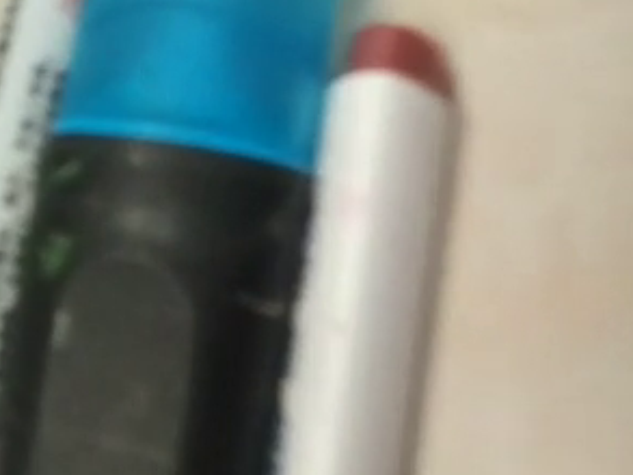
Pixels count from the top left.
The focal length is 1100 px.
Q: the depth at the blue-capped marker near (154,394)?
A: 10.1 cm.
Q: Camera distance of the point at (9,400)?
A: 10.6 cm.
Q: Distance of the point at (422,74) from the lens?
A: 11.2 cm.
